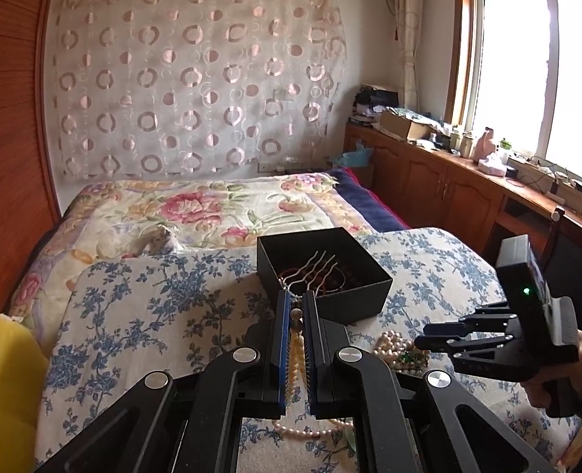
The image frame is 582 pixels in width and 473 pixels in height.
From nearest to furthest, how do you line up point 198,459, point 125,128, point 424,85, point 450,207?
1. point 198,459
2. point 450,207
3. point 125,128
4. point 424,85

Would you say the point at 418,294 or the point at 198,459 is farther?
the point at 418,294

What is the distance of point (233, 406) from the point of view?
0.202ft

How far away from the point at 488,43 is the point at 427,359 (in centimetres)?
223.8

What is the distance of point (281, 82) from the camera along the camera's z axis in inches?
75.47

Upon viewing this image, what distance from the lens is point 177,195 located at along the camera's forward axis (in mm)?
1265

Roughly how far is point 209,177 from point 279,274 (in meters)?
1.908

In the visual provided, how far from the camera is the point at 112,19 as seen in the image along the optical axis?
1.230 metres

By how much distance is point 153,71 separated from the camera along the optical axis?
1566mm

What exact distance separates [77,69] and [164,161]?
1030 millimetres

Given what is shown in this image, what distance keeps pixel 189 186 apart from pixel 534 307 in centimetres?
141.4

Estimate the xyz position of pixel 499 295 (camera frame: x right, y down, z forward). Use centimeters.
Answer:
(34.0, 9.9, 36.8)

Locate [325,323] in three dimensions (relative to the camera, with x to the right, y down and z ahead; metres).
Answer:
(0.012, 0.031, 0.097)

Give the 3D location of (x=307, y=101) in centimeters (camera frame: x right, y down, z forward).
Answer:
(12.4, -105.6, 204.7)

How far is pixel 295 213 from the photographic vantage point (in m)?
1.208

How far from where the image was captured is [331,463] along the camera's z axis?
17.8cm

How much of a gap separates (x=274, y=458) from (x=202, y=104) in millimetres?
2087

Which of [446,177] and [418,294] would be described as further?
[446,177]

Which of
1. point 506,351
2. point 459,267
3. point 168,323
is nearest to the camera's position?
point 506,351

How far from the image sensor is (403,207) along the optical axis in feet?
5.937

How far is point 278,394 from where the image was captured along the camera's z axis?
0.068 meters

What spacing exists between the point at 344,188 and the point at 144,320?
130.7cm

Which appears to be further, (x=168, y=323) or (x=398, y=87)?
(x=398, y=87)
